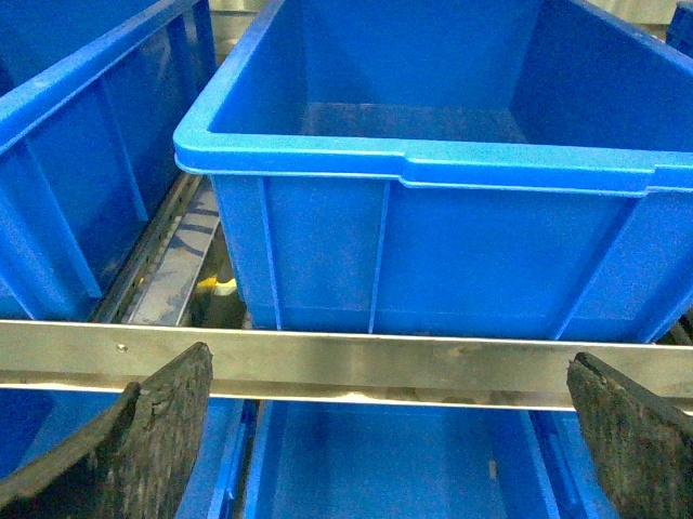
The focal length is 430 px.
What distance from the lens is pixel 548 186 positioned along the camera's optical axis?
20.0 centimetres

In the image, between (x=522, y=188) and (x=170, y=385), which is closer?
(x=170, y=385)

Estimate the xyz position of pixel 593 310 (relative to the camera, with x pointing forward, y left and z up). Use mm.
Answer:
(289, -167, -31)

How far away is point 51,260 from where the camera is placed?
283 millimetres

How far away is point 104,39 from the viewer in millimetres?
338

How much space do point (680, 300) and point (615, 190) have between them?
0.114 metres

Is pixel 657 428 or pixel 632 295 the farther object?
pixel 632 295

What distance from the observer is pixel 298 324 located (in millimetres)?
310

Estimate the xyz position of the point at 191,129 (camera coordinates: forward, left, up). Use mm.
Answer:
(217, 78, 69)

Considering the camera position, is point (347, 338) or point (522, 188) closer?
point (522, 188)

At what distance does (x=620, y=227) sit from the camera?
0.226m

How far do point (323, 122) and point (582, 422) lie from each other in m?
0.564

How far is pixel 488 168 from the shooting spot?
19.5cm

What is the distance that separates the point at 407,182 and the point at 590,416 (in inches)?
5.28

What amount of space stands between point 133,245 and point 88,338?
0.412 feet

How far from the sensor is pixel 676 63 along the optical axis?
12.53 inches

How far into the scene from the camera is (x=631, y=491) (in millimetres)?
82

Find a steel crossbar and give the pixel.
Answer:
(326, 362)
